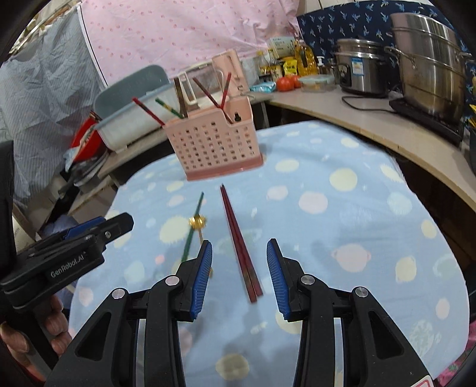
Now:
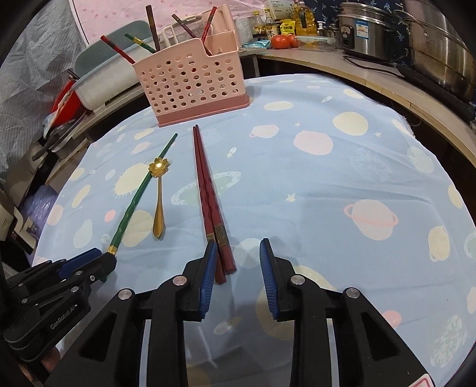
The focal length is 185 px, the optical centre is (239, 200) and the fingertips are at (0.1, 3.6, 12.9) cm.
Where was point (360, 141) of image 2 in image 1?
[349, 196]
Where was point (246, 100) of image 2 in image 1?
[260, 159]
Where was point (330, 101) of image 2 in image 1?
[328, 159]
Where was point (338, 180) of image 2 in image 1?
[329, 232]
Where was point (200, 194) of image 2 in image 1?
[235, 247]
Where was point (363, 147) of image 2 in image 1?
[351, 202]
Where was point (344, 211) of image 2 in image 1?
[331, 254]
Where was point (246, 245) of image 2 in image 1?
[268, 280]
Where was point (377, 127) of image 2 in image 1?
[365, 180]
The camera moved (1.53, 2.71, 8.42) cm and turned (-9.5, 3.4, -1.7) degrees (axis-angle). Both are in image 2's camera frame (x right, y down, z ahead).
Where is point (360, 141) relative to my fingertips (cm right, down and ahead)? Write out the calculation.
Match in image 1: (349, 196)
Lens distortion: too large to triangulate
Depth by eye ≈ 18.3 cm
Right of the camera ≈ 14.8 cm
Down from the camera ≈ -7.2 cm
Offset = (right, down, depth) − fingertips = (14.8, -7.2, 18.3) − (0.1, 3.6, 12.9) = (14.7, -10.8, 5.4) cm
Between the fingers? no
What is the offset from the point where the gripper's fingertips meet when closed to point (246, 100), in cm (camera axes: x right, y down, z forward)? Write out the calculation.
Match in image 1: (260, 159)
Lens distortion: too large to triangulate
Depth by eye ≈ 29.2 cm
Right of the camera ≈ 1.2 cm
Down from the camera ≈ -17.7 cm
Offset = (right, down, depth) − fingertips = (1.2, -17.7, 29.2) − (0.1, 3.6, 12.9) = (1.1, -21.3, 16.3) cm
Between the fingers? no
